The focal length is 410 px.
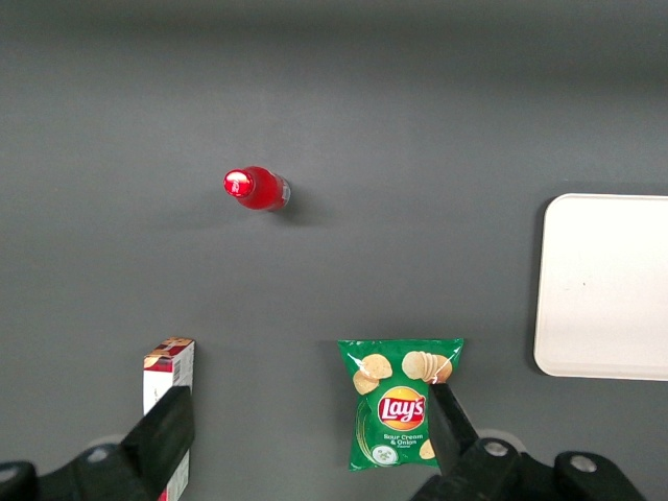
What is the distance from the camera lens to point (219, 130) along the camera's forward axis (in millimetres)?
562

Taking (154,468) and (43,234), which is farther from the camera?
(43,234)

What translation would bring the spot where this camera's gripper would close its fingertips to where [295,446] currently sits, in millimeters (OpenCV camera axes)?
(-50, 236, 448)

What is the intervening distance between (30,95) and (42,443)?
0.511m

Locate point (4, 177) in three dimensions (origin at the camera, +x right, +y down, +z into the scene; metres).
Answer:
(-0.472, -0.111, 0.572)

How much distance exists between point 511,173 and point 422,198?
0.420 feet

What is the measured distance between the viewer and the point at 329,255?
579 mm

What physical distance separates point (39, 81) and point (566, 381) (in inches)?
33.89

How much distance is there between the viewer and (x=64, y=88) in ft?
1.838

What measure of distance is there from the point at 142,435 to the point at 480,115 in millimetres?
561

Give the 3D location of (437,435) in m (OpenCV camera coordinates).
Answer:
(0.033, 0.058, 0.131)

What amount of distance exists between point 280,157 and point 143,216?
0.700ft

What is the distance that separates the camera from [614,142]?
0.550 metres

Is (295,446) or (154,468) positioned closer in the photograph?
(154,468)

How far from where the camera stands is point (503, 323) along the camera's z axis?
581mm

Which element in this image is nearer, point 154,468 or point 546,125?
point 154,468

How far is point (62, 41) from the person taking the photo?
55.6cm

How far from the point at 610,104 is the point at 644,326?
1.028 feet

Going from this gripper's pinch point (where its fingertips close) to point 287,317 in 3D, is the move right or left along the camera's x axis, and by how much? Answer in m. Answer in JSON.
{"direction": "left", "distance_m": 0.060}

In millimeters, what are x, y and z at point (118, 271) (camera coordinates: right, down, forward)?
(-316, 23, 583)

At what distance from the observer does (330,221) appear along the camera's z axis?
0.573 meters

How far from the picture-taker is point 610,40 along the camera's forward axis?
21.30 inches

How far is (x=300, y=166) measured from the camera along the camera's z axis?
0.565m

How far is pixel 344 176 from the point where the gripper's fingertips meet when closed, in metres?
0.434

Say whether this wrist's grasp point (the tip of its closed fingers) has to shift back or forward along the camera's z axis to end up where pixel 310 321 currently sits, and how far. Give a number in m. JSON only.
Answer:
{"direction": "forward", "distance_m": 0.427}
